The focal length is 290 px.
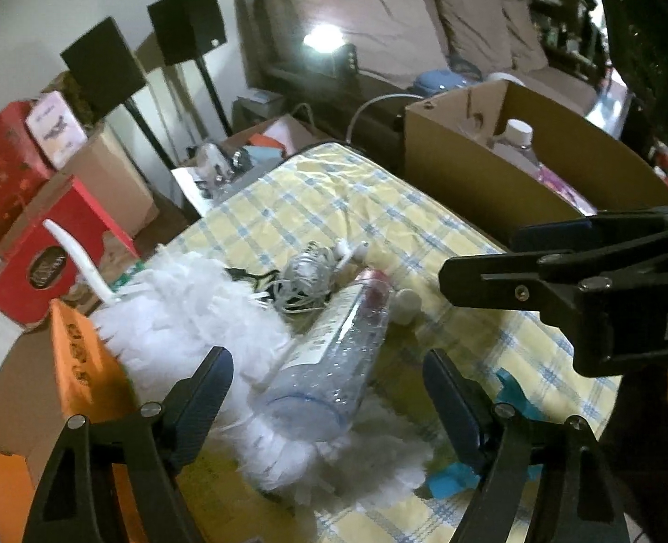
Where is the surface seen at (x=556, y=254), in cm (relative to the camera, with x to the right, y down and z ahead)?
(6.4, -0.5, 6.4)

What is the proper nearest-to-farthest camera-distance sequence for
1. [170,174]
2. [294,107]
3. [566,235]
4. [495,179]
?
[566,235] → [495,179] → [294,107] → [170,174]

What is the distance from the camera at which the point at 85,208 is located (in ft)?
1.208

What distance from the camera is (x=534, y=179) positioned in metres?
0.178

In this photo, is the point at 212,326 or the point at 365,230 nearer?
the point at 212,326

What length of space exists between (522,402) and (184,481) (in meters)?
0.174

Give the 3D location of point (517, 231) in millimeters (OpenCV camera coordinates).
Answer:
(110, -24, 146)

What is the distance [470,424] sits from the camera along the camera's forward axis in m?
0.065

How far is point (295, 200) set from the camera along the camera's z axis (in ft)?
0.919

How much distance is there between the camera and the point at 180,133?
0.821m

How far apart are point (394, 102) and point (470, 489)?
52.3cm

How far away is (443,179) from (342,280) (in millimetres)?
158

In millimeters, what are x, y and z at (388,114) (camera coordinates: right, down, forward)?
(92, -262, 423)

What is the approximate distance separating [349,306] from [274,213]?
0.161 m

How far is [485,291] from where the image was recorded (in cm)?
8.9

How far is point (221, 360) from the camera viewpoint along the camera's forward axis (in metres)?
0.098

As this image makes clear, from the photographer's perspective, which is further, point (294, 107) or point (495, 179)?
point (294, 107)

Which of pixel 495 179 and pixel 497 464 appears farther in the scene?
pixel 495 179

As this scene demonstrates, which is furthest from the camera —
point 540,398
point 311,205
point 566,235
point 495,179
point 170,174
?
point 170,174

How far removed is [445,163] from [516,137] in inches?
3.53

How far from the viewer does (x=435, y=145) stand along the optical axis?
258mm

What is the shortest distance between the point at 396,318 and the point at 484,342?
0.070 metres

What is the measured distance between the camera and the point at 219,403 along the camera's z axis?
88mm
